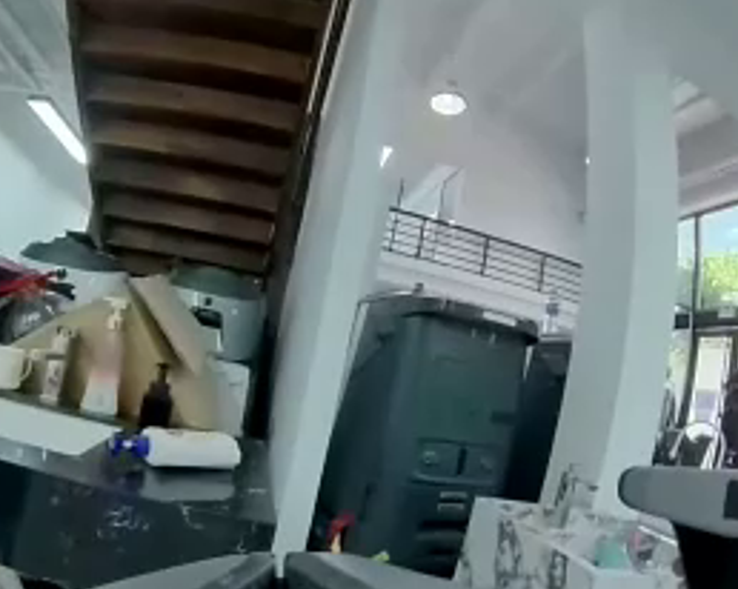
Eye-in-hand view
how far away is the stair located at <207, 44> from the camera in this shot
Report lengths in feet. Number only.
6
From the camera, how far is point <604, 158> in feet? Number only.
5
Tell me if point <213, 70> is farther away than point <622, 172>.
Yes
